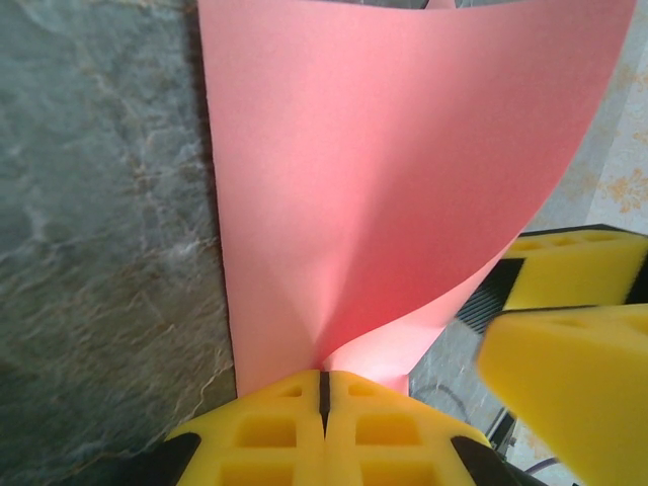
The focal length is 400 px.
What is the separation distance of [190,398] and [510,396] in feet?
0.20

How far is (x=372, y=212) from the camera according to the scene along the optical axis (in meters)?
0.09

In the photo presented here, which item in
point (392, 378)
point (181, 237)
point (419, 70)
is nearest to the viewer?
point (181, 237)

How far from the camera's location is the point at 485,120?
0.306 feet

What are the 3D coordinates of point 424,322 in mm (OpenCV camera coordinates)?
(29, 21, 108)

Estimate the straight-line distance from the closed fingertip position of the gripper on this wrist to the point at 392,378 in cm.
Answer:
2.9

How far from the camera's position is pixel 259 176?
63 millimetres

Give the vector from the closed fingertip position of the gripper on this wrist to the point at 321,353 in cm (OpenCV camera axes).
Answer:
(-0.1, -1.0, -0.5)

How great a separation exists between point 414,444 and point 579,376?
0.03 metres

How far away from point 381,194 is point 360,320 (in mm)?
29

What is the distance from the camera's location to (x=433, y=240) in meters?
0.09

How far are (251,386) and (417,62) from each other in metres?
0.07

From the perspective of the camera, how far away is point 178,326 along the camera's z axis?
2.39 inches

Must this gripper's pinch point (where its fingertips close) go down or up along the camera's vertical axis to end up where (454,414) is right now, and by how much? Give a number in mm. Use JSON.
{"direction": "down", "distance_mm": 65}

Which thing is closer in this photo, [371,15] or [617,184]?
[371,15]

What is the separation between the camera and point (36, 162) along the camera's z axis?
0.04 meters

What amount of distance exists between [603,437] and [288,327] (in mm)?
58

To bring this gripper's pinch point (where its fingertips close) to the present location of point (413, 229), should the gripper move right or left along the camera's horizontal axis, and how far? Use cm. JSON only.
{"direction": "right", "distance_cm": 2.1}

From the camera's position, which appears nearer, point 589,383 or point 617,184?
point 589,383

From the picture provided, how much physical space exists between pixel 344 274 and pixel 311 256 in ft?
0.04

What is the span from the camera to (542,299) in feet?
0.41

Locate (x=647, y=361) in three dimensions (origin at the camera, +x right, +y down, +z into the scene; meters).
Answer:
(0.052, 0.019, 0.063)

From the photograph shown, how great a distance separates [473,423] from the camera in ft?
0.97

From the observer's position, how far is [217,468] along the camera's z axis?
0.06 meters

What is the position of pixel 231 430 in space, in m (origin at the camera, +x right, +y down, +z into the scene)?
(-0.015, 0.031, 0.065)

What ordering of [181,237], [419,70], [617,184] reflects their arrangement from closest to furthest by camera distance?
[181,237] < [419,70] < [617,184]

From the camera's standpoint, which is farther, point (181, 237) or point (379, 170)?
point (379, 170)
